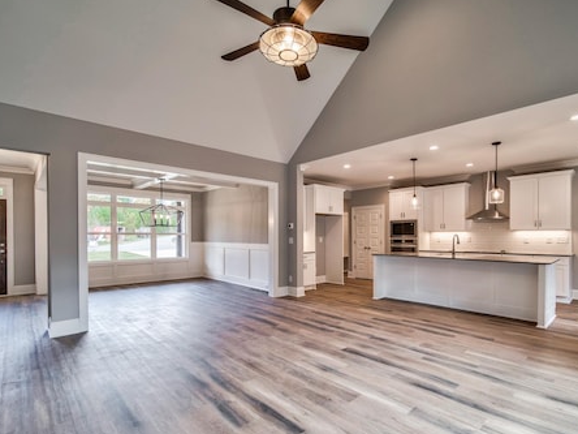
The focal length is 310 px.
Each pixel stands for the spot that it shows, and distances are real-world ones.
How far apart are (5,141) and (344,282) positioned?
6877mm

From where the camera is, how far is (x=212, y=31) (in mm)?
4292

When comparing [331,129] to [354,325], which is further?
[331,129]

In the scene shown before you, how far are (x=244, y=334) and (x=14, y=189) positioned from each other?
6.79 m

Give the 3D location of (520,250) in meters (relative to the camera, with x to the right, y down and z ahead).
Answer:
(5.14, 0.76, 6.20)

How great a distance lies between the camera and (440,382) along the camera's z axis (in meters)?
2.44

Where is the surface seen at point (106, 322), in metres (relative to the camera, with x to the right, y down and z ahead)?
(-2.69, 1.62, 4.92)

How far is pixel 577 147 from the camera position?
479cm

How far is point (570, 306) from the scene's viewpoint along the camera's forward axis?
4.84 meters

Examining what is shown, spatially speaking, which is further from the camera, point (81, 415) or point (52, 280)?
point (52, 280)

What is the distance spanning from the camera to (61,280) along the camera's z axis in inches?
172

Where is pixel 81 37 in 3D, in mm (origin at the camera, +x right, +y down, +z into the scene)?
(-2236, -1956, 3913)

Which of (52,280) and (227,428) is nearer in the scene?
(227,428)

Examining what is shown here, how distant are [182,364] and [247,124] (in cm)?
404

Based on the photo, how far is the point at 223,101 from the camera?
5.15 meters

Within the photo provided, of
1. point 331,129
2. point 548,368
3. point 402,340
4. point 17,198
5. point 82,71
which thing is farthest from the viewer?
point 17,198

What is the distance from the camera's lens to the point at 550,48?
3040 mm

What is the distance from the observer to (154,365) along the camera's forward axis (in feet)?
10.4

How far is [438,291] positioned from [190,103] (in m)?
5.08

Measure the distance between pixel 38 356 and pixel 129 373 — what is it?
1.34 meters

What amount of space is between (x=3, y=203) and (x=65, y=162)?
442 centimetres

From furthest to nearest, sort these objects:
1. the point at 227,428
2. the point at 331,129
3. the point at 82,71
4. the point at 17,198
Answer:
the point at 17,198
the point at 331,129
the point at 82,71
the point at 227,428

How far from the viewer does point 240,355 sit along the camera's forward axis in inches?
131
